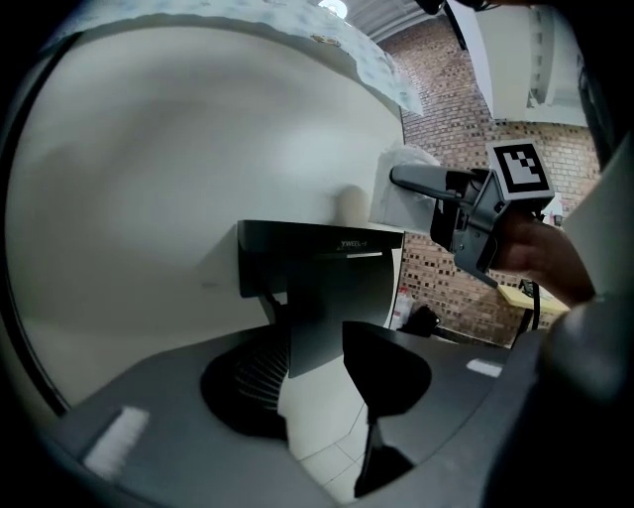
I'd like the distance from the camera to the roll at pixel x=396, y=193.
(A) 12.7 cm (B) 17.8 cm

(B) 17.8 cm

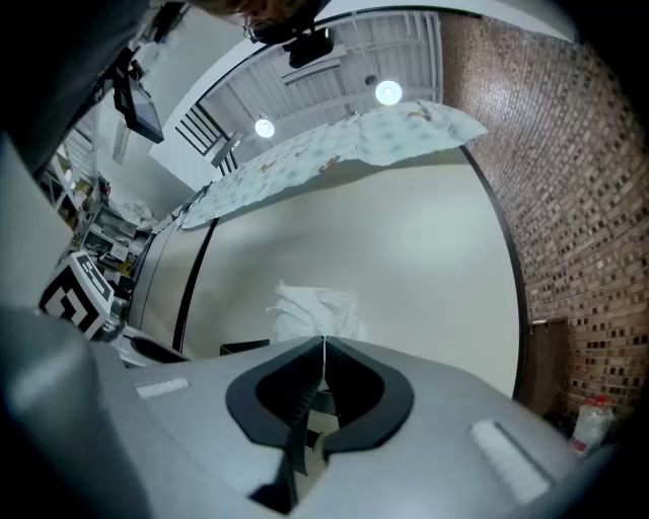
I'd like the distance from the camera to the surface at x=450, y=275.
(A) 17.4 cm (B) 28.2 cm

(A) 17.4 cm

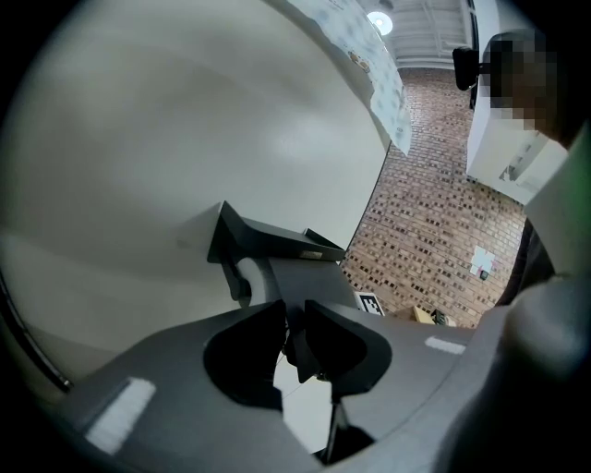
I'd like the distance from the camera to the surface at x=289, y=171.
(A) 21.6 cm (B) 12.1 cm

(A) 21.6 cm

